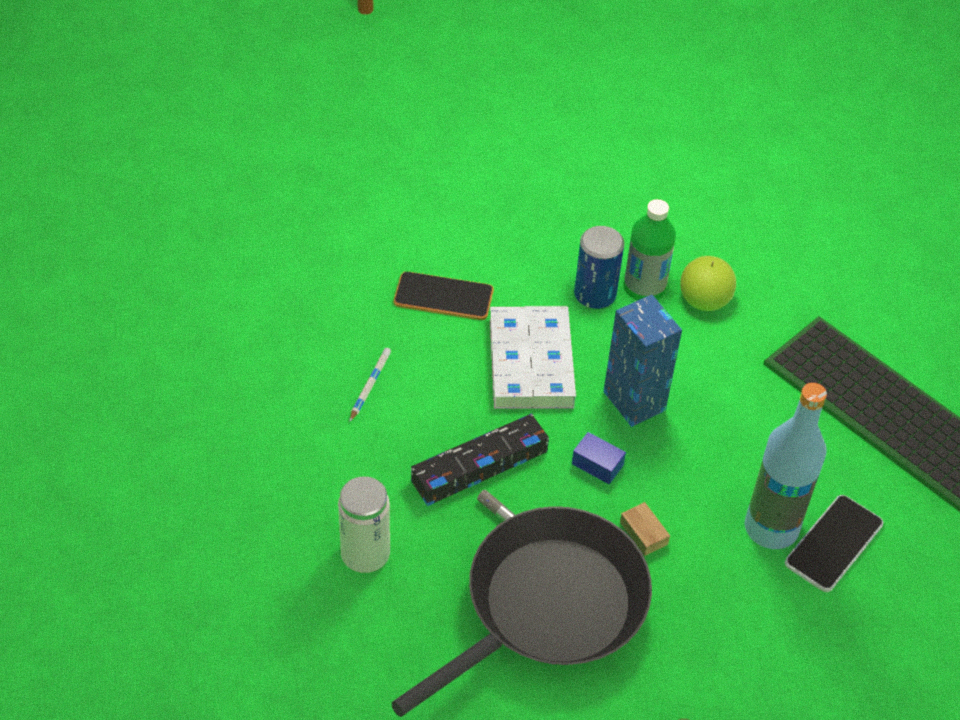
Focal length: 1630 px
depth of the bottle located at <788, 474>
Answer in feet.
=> 6.9
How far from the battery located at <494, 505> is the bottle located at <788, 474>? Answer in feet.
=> 1.3
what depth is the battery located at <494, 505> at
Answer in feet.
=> 7.3
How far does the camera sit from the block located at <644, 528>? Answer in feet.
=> 7.3
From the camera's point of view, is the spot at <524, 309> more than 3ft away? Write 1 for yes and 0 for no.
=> 1
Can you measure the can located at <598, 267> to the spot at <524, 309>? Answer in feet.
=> 0.4
